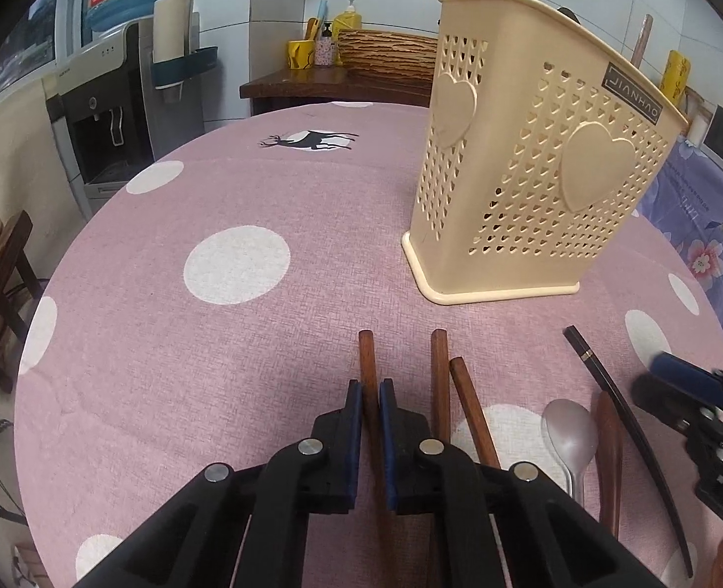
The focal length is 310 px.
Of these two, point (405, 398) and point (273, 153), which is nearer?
point (405, 398)

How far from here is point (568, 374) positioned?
140 mm

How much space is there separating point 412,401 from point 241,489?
8.4 centimetres

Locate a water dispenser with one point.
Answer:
(118, 123)

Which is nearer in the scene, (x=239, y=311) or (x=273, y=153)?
(x=239, y=311)

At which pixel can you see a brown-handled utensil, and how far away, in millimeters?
(608, 440), 104 millimeters

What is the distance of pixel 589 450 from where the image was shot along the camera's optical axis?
4.27 inches

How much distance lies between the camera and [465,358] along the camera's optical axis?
0.473ft

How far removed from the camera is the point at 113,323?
13.7 centimetres

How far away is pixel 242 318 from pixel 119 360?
78mm

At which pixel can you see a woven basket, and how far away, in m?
[385,53], 0.536 m

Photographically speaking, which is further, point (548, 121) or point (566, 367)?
point (566, 367)

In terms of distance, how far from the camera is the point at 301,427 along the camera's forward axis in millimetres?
116

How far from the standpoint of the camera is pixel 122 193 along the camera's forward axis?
0.763 ft

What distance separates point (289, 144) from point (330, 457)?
1.029 ft

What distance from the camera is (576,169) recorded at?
3.99 inches

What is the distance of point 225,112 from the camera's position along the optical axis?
0.70 metres

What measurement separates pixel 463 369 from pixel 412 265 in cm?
7.1

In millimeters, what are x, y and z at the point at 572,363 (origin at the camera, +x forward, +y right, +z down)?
(145, 125, 39)

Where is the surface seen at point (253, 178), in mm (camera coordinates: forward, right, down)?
(244, -96, -103)
